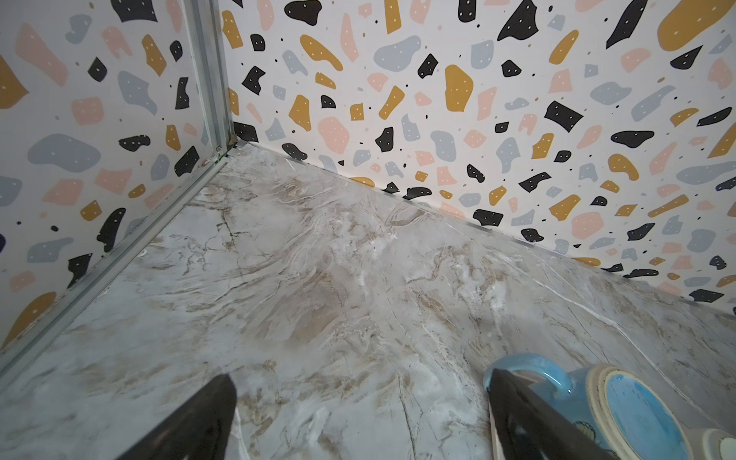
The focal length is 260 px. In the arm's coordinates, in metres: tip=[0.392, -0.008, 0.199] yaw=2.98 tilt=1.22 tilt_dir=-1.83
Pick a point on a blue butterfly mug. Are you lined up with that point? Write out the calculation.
Blue butterfly mug: pixel (633, 407)
Where the gripper would land if lowered vertically: (309, 447)
Error right in the image ≈ 0.246 m
Error up in the image ≈ 0.020 m
Image right, in the arm's axes = (cos(yaw), sin(yaw)) = (cos(2.98), sin(2.98)) = (-0.987, 0.161)
Image up, in the arm's axes = (-sin(yaw), cos(yaw)) = (-0.161, -0.987)
Move = error right × image right + error up × image up = 0.246 × (-0.987, 0.161) + 0.020 × (-0.161, -0.987) = (-0.246, 0.020) m
Target = tip + move = (0.392, -0.008) + (-0.246, 0.020) = (0.146, 0.012) m
Length of the move = √((-0.246)² + 0.020²) = 0.247 m
Lined up (within 0.02 m)? 0.247 ≥ 0.02, so no
